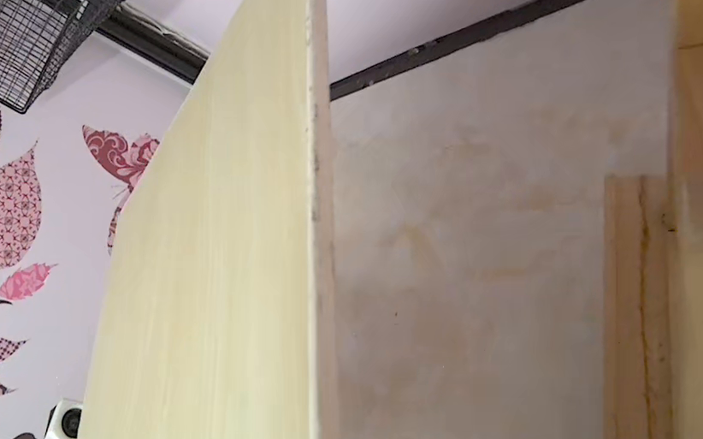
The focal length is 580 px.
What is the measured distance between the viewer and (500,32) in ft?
2.00

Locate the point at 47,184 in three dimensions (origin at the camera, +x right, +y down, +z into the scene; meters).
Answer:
(-0.402, -0.046, 0.692)

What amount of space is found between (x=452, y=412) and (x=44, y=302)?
0.52 m

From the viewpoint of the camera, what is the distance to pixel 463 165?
1.851 ft

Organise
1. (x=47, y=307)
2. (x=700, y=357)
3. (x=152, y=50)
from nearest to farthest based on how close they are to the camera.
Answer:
(x=700, y=357) < (x=47, y=307) < (x=152, y=50)

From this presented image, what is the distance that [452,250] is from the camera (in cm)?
53.6

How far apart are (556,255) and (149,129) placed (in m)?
0.56

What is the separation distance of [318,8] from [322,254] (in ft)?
0.20

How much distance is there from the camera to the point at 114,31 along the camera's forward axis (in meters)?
0.74

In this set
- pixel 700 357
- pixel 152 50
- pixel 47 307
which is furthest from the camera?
pixel 152 50

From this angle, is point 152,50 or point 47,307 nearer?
point 47,307

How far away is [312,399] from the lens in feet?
0.32

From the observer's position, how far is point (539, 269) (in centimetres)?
46.8

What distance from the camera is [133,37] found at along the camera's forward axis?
2.478ft

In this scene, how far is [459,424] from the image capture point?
46.7 cm

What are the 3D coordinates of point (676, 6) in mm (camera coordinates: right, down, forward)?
(80, -51, 176)

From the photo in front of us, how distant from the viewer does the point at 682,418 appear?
0.692ft

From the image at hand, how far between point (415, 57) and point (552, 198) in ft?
0.91

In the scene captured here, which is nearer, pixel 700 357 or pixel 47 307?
pixel 700 357

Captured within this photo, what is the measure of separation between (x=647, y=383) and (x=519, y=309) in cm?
13.7

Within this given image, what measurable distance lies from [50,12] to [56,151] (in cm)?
16.6

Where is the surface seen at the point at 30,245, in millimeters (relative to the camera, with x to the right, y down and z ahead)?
(-418, 29, 675)
